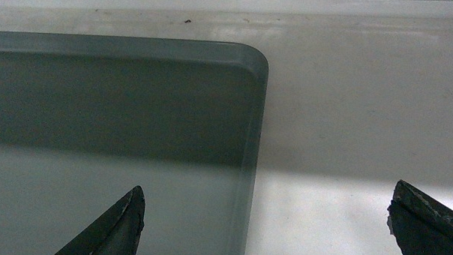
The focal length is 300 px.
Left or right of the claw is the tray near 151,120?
left

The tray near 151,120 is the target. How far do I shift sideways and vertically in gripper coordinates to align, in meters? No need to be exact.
0.08 left, 0.04 down

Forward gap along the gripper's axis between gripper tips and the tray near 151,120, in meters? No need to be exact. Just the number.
0.12

